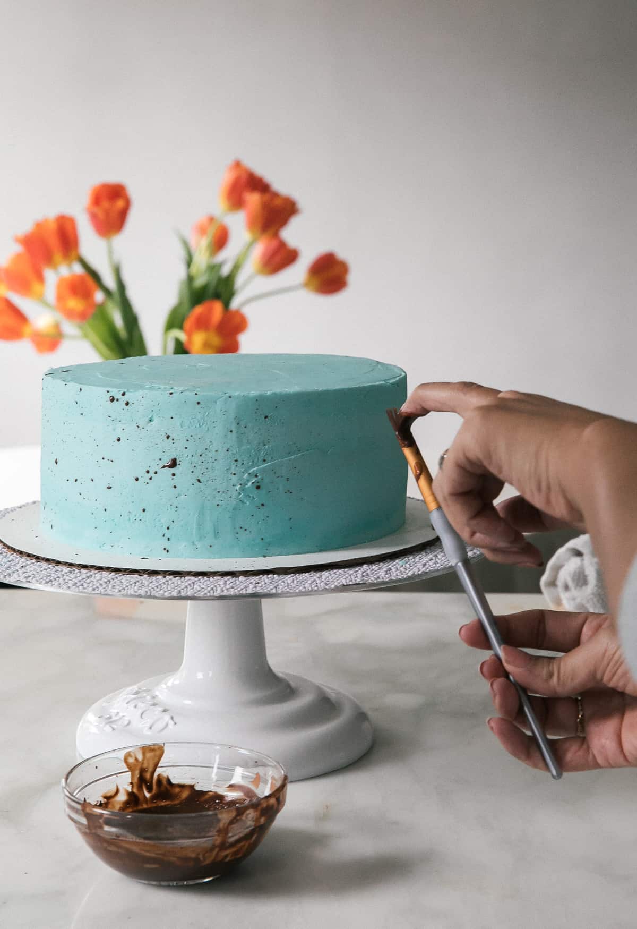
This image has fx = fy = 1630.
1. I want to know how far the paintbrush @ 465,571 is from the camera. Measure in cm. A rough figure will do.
82 cm.
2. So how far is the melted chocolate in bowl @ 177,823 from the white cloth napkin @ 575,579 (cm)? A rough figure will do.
52 cm.
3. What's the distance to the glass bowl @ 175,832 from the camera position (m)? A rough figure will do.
0.77 m.
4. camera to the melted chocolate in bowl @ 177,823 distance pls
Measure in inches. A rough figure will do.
30 in.
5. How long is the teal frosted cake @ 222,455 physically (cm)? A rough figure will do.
20 cm.
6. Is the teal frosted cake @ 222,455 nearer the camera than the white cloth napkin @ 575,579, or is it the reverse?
The teal frosted cake.
